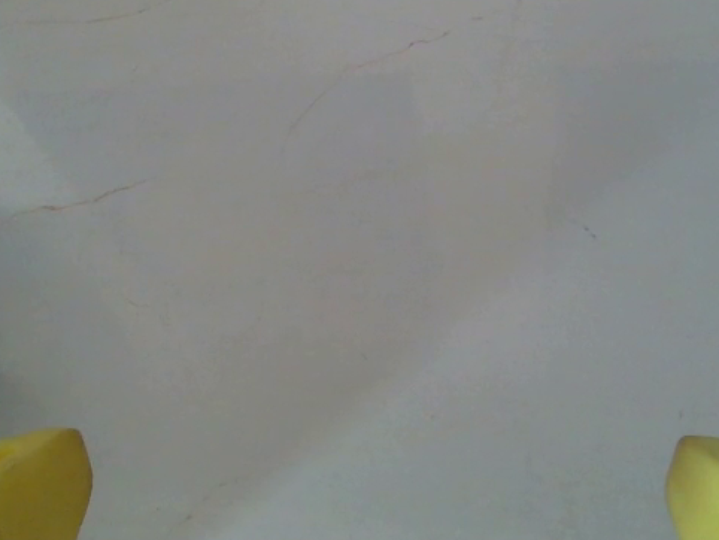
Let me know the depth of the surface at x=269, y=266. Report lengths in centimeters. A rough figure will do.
22
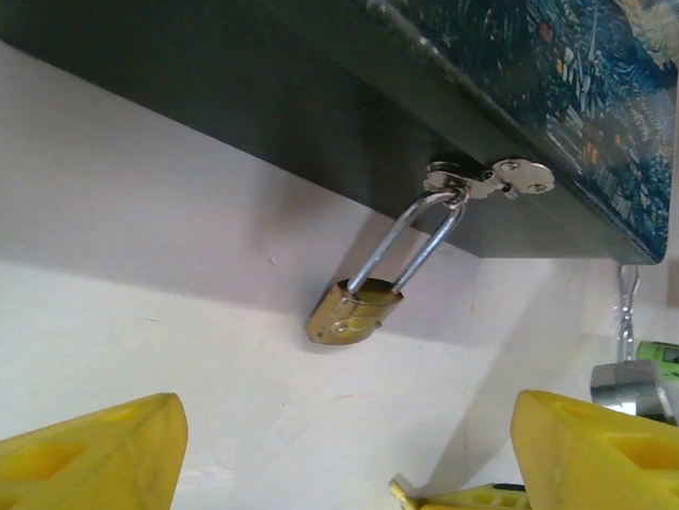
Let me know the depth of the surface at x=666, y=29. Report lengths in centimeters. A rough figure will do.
18
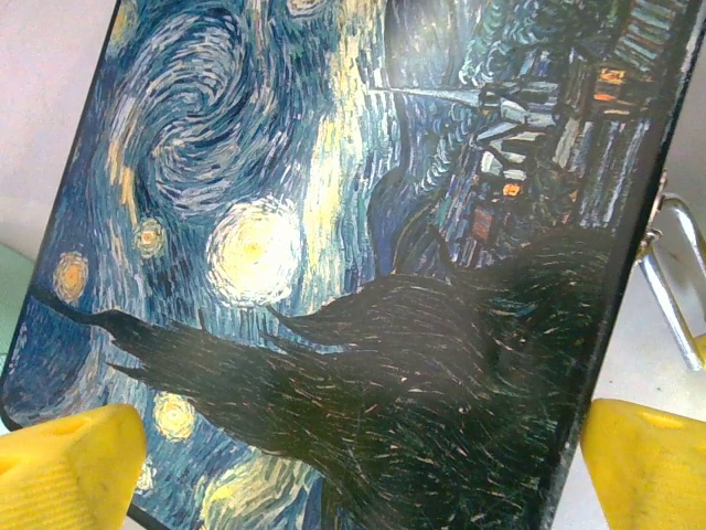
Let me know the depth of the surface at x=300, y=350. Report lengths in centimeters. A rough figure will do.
12
